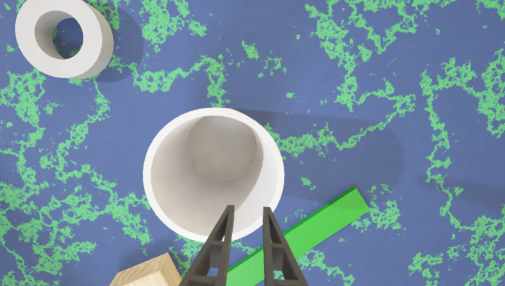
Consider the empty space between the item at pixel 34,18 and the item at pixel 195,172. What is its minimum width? 75 mm
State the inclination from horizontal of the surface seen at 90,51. 0 degrees
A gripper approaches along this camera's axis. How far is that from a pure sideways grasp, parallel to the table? 79 degrees
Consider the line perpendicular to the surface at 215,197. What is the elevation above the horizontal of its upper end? 3 degrees
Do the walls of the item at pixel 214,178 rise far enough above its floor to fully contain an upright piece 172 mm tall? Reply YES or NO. NO
